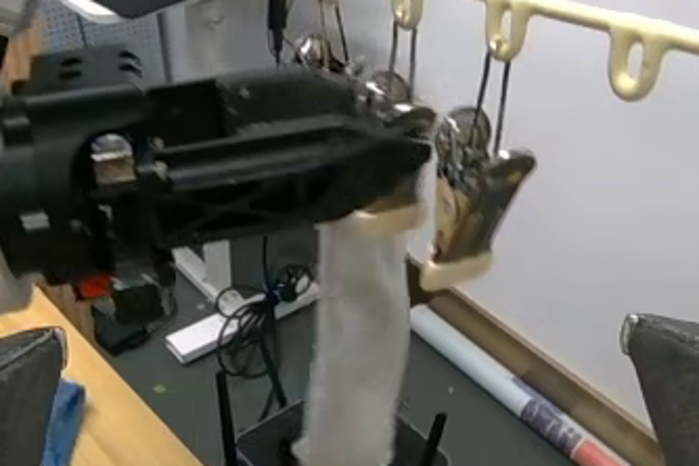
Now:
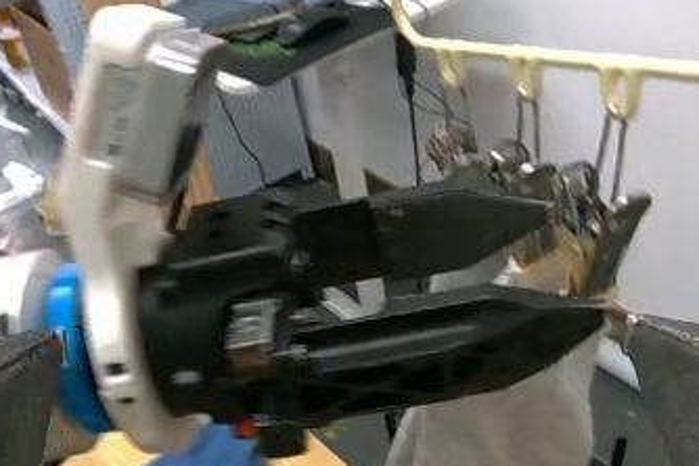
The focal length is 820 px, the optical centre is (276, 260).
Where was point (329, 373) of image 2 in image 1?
moved
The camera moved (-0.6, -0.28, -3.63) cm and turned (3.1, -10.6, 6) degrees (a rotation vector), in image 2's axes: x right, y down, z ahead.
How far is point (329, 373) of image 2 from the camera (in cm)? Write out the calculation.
In image 1: it moved, so can't triangulate
Depth ≈ 18.6 cm
